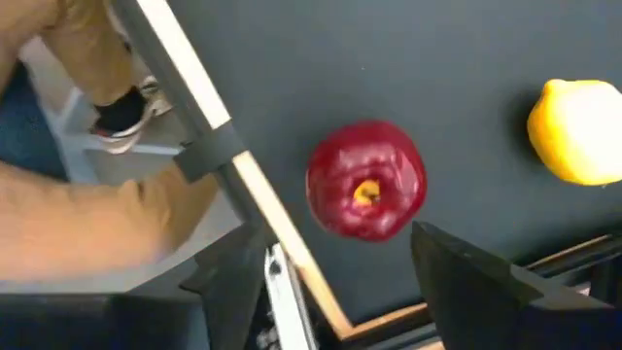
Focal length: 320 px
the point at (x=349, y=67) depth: 0.217 m
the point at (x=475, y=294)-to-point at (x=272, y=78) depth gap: 0.152 m
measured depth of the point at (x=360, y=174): 0.158 m
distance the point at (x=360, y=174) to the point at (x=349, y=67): 0.095 m
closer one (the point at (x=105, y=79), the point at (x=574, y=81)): the point at (x=574, y=81)
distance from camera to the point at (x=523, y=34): 0.203 m
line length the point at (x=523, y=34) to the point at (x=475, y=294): 0.204 m
